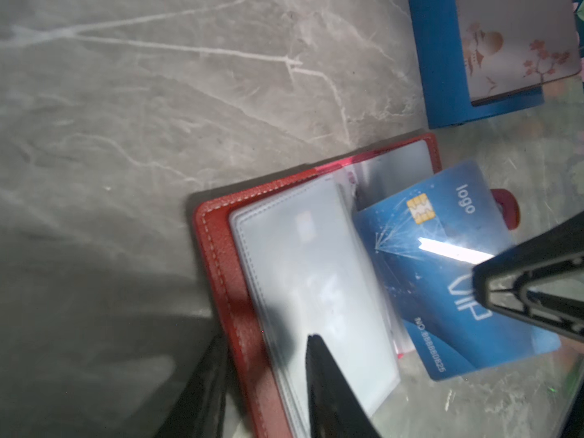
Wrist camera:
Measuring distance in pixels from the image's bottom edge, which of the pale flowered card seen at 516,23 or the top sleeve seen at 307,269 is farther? The pale flowered card.
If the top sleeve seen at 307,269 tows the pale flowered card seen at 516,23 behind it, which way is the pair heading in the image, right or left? Left.
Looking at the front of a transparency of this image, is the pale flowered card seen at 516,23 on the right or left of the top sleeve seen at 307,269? Right.
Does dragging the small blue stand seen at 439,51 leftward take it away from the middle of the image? No.
